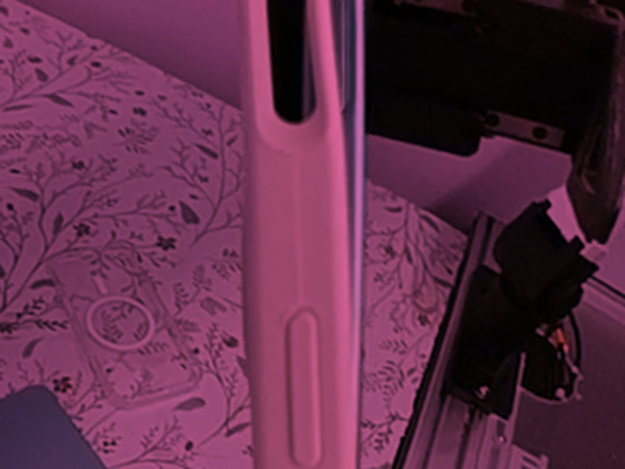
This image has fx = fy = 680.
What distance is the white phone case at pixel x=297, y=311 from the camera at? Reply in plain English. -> The estimated depth of the white phone case at pixel x=297, y=311 from the camera is 2.7 inches.
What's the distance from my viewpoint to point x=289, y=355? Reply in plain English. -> Point x=289, y=355 appears at a camera distance of 2.7 inches.
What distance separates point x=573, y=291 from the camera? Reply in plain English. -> By my estimate, point x=573, y=291 is 21.8 inches from the camera.
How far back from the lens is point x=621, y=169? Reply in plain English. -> Point x=621, y=169 lies at roughly 7.3 inches from the camera.
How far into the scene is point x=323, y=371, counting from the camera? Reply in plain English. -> The z-distance from the camera to point x=323, y=371 is 2.7 inches.
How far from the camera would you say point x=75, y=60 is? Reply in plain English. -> In this image, the depth of point x=75, y=60 is roughly 30.2 inches.
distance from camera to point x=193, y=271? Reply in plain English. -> Point x=193, y=271 has a depth from the camera of 23.0 inches.
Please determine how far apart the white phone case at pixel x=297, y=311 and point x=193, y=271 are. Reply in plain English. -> The 3D distance between the white phone case at pixel x=297, y=311 and point x=193, y=271 comes to 20.7 inches.
